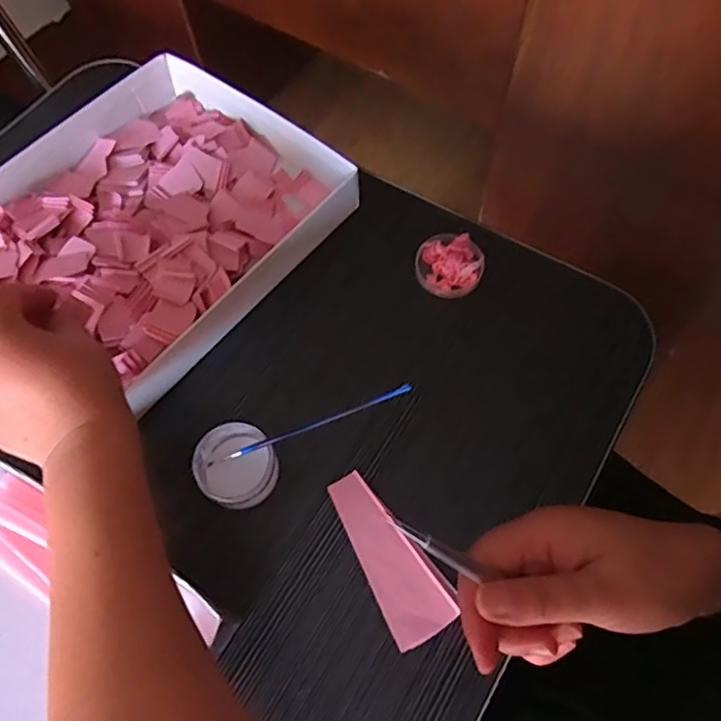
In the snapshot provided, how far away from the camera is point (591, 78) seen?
0.609m

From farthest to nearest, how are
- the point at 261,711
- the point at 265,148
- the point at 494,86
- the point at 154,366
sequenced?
the point at 494,86, the point at 265,148, the point at 154,366, the point at 261,711

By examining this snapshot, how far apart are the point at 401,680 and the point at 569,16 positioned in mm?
587

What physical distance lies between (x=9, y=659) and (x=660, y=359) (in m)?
0.915

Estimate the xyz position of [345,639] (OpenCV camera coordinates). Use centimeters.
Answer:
(-0.9, 16.7, 34.6)

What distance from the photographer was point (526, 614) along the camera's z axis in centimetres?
26.6

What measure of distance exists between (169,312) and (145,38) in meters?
0.836

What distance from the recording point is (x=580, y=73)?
0.612 metres

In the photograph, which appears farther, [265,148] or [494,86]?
[494,86]

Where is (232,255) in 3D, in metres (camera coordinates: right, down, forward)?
(-0.100, -0.082, 0.448)

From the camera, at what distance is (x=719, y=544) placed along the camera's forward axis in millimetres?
277

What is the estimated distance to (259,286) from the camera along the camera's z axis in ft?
1.469

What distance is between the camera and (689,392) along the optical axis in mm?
905

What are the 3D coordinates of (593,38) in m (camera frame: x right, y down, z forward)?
(0.227, -0.314, 0.561)

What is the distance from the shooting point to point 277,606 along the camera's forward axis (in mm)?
350

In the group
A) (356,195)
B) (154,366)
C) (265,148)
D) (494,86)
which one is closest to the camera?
(154,366)

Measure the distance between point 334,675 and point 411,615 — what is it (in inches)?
2.19

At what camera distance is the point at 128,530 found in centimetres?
26.6

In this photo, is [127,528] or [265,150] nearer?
[127,528]

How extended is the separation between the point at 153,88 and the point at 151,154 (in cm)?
7.3

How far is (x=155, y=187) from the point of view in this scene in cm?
47.7

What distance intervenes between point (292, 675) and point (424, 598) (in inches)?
3.50

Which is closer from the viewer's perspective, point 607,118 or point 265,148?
point 265,148
